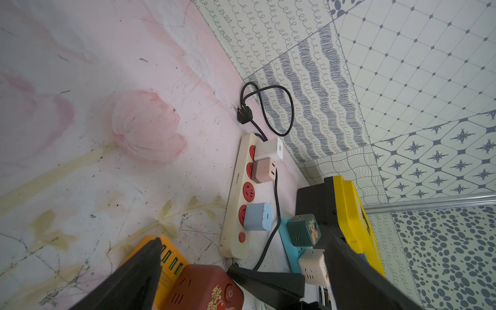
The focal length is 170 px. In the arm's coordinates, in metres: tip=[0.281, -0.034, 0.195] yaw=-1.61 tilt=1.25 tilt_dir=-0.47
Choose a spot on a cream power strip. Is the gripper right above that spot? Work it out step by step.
Cream power strip: at (235, 236)
Spot straight below the gripper: (117, 259)
Offset right in the image ≈ 0.158 m
Offset up in the image ≈ 0.036 m
Image right, in the arm's axes = (cos(yaw), sin(yaw)) = (cos(-1.61), sin(-1.61)) = (-0.039, -0.999)
Image up, in the arm's axes = (-sin(yaw), cos(yaw)) = (0.999, -0.039)
Move = offset right × image right + offset up × image up = 0.158 × (-0.039, -0.999) + 0.036 × (0.999, -0.039) = (0.030, -0.159) m
New position = tip + move = (0.281, -0.034) + (0.030, -0.159) = (0.311, -0.193) m
Length of the move = √(0.030² + (-0.159)²) = 0.162 m
Lined up (within 0.02 m)? 0.162 ≥ 0.02, so no
